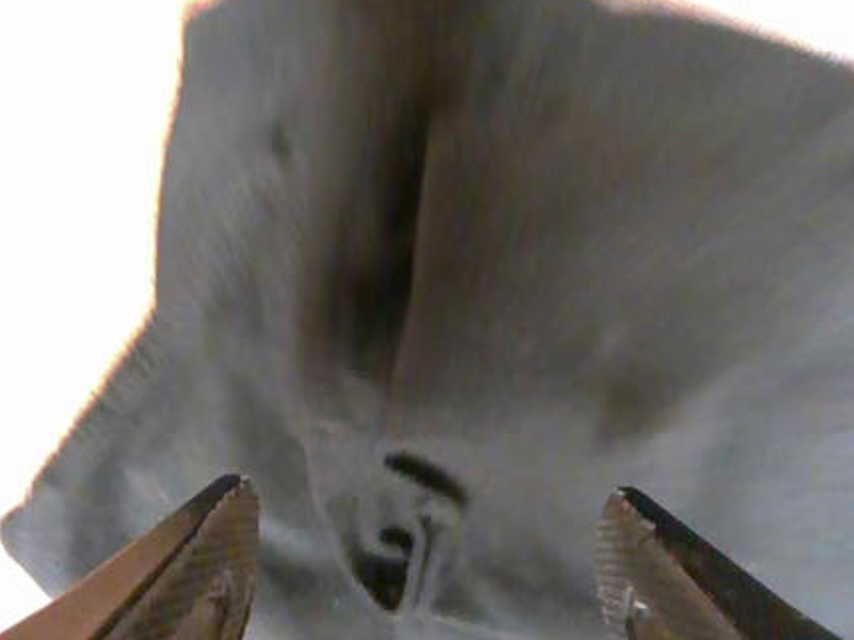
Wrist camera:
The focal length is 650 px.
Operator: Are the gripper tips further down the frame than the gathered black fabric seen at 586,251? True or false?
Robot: true
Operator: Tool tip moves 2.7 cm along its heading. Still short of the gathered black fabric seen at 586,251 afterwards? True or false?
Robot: true
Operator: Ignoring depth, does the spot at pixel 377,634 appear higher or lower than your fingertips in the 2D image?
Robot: lower
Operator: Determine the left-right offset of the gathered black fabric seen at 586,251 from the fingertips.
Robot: 3.2 cm to the right
